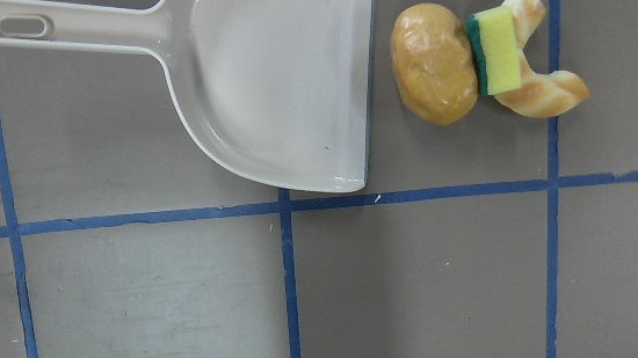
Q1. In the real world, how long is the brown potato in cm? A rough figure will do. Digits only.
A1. 9

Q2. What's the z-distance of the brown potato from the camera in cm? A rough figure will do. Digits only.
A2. 40

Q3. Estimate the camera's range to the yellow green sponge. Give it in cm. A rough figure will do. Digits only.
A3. 40

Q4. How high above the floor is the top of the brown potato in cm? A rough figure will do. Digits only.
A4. 6

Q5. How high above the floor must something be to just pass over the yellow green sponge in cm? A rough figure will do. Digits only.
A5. 6

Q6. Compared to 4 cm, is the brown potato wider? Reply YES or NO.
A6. YES.

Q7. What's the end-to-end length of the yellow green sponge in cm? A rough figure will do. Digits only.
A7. 6

